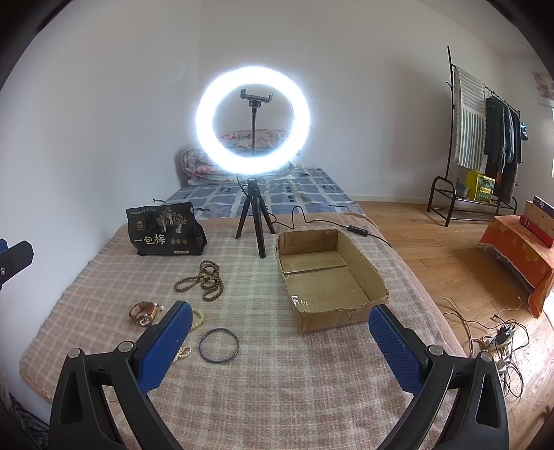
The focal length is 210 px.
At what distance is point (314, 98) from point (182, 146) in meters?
1.10

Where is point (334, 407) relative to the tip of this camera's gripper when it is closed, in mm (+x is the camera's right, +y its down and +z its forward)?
(76, 192, 89)

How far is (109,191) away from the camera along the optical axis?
616mm

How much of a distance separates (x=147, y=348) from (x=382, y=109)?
81.38 inches

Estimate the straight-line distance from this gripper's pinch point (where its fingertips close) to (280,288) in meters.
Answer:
0.32

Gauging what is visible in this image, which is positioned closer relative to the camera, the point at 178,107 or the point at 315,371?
the point at 315,371

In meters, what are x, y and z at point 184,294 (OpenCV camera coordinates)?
(-0.208, 0.117, 0.426)

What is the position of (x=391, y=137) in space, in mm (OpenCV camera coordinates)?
(1026, -936, 1582)

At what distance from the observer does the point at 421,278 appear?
2.968 ft

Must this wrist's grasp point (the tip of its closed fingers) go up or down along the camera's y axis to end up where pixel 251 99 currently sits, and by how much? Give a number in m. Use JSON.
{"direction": "up", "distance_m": 0.348}

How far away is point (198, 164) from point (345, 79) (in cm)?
138.2

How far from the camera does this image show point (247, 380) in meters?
0.26

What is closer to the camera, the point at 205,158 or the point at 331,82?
the point at 205,158

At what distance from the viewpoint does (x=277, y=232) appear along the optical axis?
66.7cm

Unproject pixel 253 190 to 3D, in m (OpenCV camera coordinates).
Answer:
(-0.064, -0.128, 0.535)

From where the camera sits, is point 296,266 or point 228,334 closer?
point 228,334

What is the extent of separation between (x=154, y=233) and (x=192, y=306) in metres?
0.28

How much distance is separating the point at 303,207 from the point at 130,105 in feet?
3.08

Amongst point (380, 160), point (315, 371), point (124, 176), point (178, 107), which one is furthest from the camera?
point (380, 160)

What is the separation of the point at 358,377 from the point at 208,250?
0.49 metres

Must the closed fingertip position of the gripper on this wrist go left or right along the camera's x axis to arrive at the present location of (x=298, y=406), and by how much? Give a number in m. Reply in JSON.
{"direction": "right", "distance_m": 0.026}

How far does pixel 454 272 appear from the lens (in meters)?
0.91

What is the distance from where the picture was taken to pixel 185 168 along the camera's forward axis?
120.6 centimetres

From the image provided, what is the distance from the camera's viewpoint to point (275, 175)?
4.314 feet

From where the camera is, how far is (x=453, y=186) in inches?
50.53

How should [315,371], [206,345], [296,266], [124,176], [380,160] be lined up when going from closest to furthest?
[315,371] < [206,345] < [296,266] < [124,176] < [380,160]

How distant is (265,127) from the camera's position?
1.55 metres
